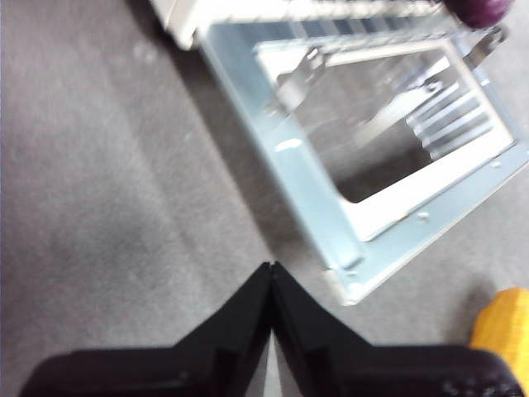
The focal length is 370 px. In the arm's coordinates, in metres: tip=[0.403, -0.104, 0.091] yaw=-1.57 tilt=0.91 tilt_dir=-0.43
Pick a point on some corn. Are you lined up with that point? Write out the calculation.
Corn: at (500, 332)
Where the gripper would land if lowered straight down: (196, 320)
Error right in the image: about 0.209 m
Error up in the image: about 0.002 m
Image right, in the arm's axes = (cos(yaw), sin(yaw)) = (cos(-1.57), sin(-1.57)) = (0.001, -1.000)
Image up, in the arm's axes = (-sin(yaw), cos(yaw)) = (1.000, 0.001)
Move = error right * image right + error up * image up = 0.209 * (0.001, -1.000) + 0.002 * (1.000, 0.001) = (0.002, -0.209) m
Goal = tip + move = (0.403, -0.104) + (0.002, -0.209) = (0.405, -0.313) m
Length of the move = sqrt(0.002^2 + (-0.209)^2) = 0.209 m
Lined up (within 0.02 m)? 0.209 >= 0.02, so no
